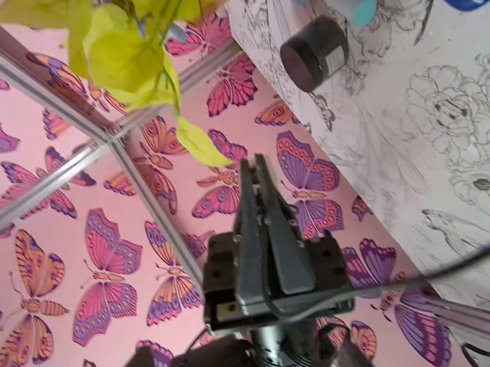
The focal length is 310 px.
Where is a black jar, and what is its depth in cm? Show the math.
Position in the image: (314, 51)
Edge pixels: (298, 32), (333, 74)
Apparent size = √((333 - 298)² + (74 - 32)²) = 55 px
Actual size ≈ 6.4 cm
Depth = focal length × actual size / apparent size = 310 × 6.4 / 55 = 36.1 cm
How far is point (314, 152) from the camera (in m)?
0.791
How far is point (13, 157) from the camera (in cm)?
68.3
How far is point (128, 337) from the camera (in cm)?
74.5
